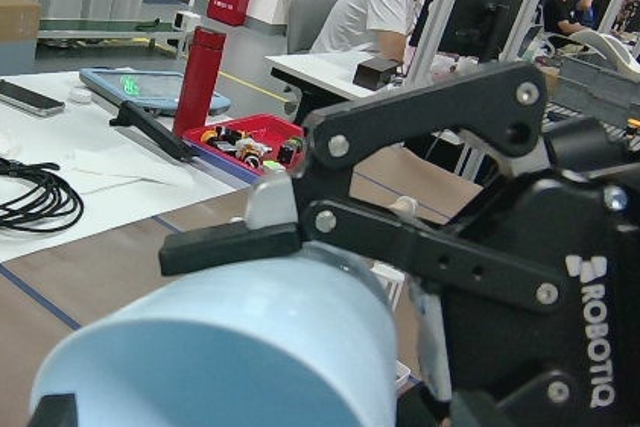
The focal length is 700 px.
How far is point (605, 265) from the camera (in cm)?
18.1
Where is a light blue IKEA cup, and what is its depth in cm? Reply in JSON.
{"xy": [236, 398], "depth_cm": 15.3}
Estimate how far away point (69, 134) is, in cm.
128.5
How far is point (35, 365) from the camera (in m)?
0.604
